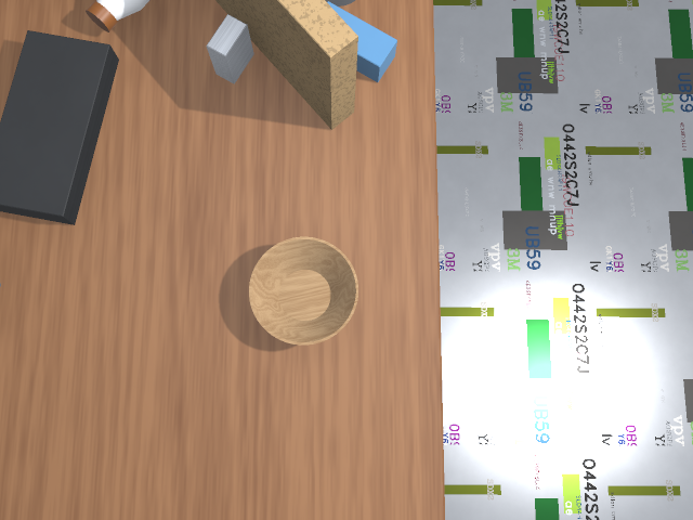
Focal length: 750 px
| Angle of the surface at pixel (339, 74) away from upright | 0 deg |
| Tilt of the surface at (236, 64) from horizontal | 90 deg |
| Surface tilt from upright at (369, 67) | 1 deg |
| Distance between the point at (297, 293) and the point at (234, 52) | 24.4 cm |
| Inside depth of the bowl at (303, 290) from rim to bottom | 2.8 cm |
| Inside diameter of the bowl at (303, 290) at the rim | 9.8 cm |
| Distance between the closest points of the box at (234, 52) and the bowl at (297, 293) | 18.4 cm |
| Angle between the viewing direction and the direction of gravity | 12 deg |
